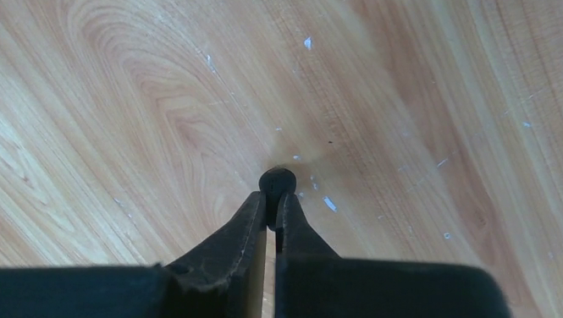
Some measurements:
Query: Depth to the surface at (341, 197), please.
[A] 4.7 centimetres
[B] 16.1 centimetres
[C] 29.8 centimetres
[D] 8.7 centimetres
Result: [B]
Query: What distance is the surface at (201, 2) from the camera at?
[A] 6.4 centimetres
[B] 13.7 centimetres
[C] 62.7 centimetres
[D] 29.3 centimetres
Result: [B]
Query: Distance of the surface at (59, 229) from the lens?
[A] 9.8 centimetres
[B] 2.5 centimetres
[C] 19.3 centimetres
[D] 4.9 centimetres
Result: [C]
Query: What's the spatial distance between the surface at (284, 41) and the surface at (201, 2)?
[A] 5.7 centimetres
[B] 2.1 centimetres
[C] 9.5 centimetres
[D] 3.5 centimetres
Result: [D]
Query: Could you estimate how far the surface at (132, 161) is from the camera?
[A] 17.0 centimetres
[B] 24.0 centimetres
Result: [A]
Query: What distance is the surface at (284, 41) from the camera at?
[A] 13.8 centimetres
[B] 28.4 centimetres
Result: [A]
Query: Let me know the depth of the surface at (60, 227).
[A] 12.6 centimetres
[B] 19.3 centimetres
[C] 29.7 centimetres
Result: [B]
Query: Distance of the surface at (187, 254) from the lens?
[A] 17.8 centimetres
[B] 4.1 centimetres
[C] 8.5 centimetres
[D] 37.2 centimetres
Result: [C]
